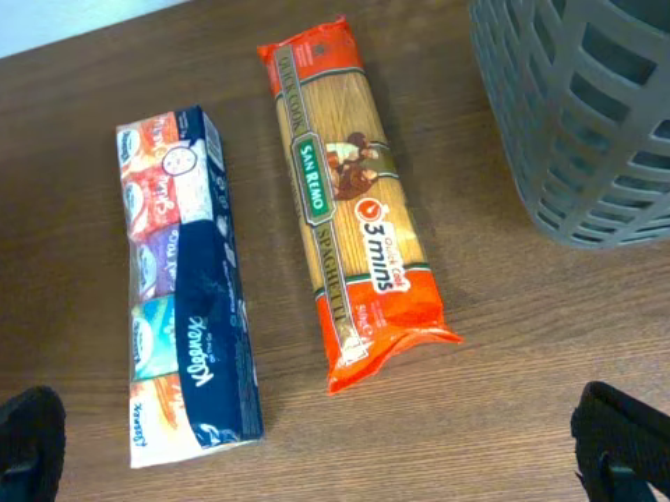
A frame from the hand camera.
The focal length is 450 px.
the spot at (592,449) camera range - 8.8 centimeters
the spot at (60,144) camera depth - 46.7 centimeters
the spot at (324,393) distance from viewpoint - 32.7 centimeters
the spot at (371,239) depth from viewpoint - 32.0 centimeters
